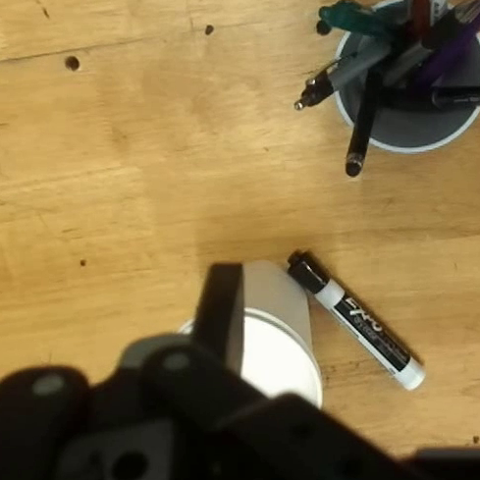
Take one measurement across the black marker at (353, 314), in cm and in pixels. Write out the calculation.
Physical span ≈ 12.3 cm
Endpoints: (292, 254), (421, 382)
Apparent span = sqrt((421 - 292)^2 + (382 - 254)^2) = 182 px
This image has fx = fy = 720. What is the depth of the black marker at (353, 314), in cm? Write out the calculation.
Depth = focal length * physical span / apparent span = 720 * 12.3 / 182 = 48.7 cm
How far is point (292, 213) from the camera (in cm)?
47.2
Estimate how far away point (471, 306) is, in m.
0.48
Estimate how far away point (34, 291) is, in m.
0.50
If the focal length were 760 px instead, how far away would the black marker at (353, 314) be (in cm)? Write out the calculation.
Depth = focal length * physical span / apparent span = 760 * 12.3 / 182 = 51.4 cm
